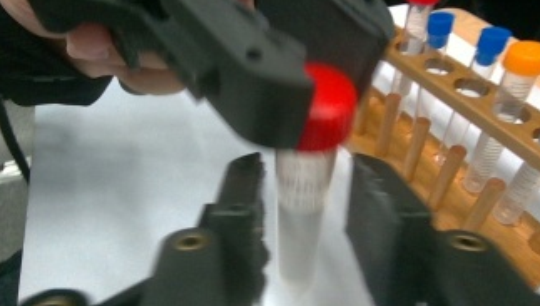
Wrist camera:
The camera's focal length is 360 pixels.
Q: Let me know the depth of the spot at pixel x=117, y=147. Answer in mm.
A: The spot at pixel x=117, y=147 is at a depth of 343mm.
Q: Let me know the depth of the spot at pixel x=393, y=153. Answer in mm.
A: The spot at pixel x=393, y=153 is at a depth of 301mm.
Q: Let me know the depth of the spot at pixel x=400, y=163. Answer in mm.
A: The spot at pixel x=400, y=163 is at a depth of 292mm.
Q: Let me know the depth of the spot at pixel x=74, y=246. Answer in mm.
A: The spot at pixel x=74, y=246 is at a depth of 268mm.
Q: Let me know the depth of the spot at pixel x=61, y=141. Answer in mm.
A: The spot at pixel x=61, y=141 is at a depth of 353mm.
